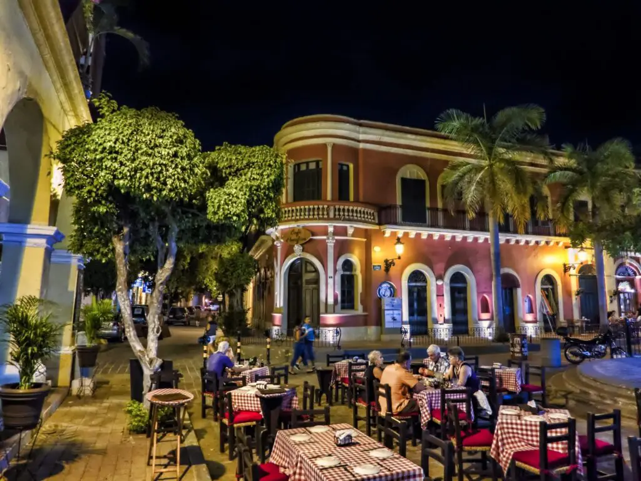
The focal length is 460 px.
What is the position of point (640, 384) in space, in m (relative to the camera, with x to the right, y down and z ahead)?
(6.00, 2.71, 8.59)

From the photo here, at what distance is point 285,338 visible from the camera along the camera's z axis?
723 inches

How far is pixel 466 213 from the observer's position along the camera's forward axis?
842 inches

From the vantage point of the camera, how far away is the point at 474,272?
21.5 m

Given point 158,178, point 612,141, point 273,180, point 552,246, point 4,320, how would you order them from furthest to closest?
point 552,246 > point 612,141 > point 273,180 > point 158,178 > point 4,320

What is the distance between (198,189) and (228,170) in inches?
26.1

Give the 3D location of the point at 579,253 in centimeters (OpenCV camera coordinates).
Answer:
(1264, 63, 2233)

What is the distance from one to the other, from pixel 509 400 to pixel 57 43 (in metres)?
9.11

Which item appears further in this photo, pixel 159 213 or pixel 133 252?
pixel 133 252

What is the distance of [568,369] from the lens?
39.2 feet

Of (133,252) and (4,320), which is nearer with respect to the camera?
(4,320)

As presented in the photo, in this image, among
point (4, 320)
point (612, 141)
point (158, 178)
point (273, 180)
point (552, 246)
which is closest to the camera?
point (4, 320)

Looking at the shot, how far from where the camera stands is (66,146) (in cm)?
712

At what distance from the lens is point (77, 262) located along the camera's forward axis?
9797mm

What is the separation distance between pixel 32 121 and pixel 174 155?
8.83 feet

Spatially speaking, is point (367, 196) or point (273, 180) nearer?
point (273, 180)

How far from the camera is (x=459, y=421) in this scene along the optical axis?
5.61 meters

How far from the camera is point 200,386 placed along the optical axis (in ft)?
37.2

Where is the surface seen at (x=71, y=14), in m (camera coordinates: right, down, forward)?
(-4.29, -3.88, 7.87)

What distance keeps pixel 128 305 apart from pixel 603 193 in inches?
759

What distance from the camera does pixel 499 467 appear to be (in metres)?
5.55

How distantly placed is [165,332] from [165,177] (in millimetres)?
19672

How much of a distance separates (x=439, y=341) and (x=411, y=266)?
11.3ft
